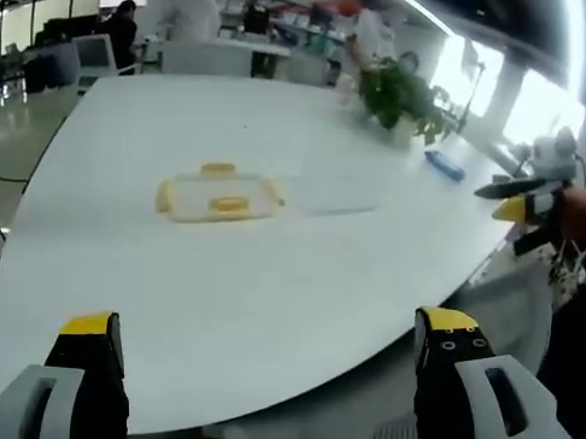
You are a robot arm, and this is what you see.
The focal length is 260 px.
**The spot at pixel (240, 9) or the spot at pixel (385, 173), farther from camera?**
The spot at pixel (240, 9).

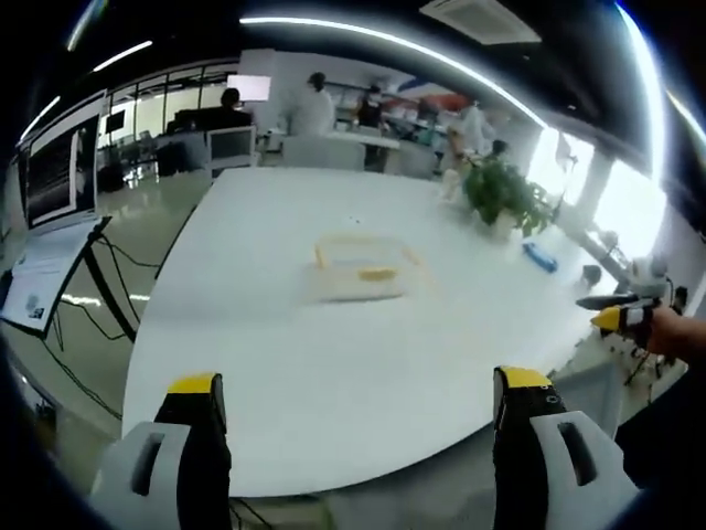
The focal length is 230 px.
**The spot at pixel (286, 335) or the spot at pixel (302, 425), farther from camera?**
The spot at pixel (286, 335).

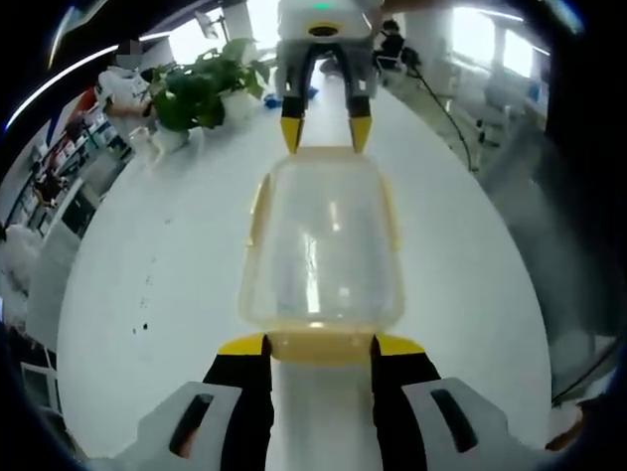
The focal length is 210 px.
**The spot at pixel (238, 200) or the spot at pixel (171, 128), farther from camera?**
The spot at pixel (171, 128).

